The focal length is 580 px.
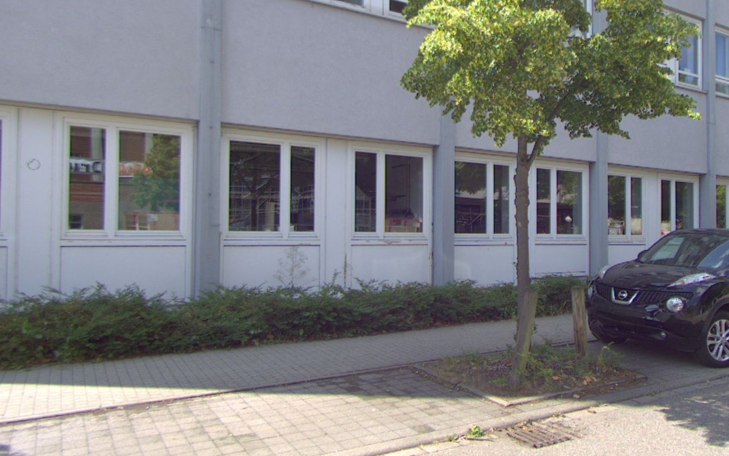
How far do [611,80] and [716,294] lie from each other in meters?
2.77

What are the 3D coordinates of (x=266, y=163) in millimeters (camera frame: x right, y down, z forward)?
(-2423, -1561, 14843)

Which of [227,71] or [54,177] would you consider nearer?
[54,177]

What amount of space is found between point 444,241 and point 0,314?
290 inches

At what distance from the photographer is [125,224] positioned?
9.39 m

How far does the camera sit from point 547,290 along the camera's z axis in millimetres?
10600

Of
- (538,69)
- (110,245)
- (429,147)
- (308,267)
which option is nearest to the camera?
(538,69)

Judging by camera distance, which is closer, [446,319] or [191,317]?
[191,317]

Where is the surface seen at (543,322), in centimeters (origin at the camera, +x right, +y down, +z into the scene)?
(284, 144, 899)

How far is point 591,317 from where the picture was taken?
23.9 ft

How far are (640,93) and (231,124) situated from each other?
21.2 feet

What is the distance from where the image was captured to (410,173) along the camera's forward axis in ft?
40.7

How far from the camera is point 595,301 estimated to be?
7.01 m

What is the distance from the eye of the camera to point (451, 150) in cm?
1194

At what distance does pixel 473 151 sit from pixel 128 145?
6.80m

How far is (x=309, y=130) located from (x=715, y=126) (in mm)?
12596

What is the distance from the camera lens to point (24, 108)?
28.2ft

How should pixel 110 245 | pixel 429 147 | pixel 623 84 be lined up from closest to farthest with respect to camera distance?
pixel 623 84, pixel 110 245, pixel 429 147

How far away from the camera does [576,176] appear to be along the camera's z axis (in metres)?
13.9

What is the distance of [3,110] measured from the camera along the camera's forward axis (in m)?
8.43

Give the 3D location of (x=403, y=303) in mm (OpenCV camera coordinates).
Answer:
(624, 1136, 9064)

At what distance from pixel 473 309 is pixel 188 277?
15.3 feet

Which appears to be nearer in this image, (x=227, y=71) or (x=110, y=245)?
(x=110, y=245)
